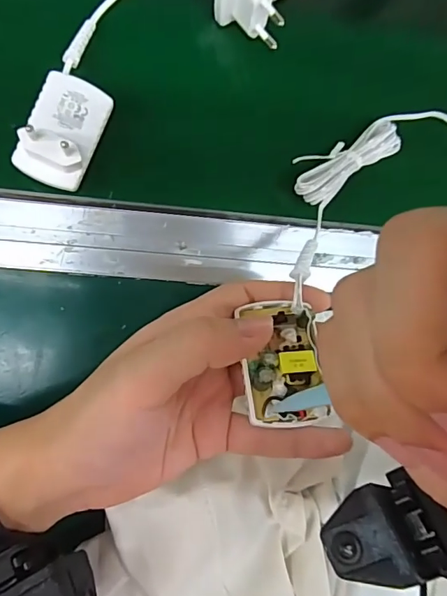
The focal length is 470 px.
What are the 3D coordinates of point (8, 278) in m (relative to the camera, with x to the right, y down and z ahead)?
(-0.125, -0.011, 0.259)

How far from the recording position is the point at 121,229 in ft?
0.911

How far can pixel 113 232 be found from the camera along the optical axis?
27.7 cm

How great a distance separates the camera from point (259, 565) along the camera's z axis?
252 millimetres

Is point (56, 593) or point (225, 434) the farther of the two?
point (225, 434)

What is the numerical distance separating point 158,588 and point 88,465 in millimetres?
92

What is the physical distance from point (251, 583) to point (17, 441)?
14.2 centimetres

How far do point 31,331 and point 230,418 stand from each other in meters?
0.125

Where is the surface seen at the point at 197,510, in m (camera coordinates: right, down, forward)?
(-0.015, 0.110, 0.246)

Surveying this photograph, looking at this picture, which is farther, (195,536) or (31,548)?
(195,536)

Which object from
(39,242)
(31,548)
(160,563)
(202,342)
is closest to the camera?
(202,342)

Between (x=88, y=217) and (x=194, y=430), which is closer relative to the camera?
(x=194, y=430)

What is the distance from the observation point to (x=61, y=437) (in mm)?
187

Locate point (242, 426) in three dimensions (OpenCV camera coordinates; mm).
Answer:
(8, 61, 228)

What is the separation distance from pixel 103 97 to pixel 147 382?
17.0 cm

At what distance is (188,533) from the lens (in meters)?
0.243

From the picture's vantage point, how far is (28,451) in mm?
189

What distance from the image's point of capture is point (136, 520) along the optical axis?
24.2 cm

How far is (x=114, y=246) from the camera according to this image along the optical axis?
0.910 feet

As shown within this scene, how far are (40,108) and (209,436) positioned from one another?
0.643 ft

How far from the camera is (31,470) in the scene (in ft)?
0.617

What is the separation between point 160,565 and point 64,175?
0.210 metres

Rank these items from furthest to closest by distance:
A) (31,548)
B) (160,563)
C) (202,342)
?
(160,563) → (31,548) → (202,342)
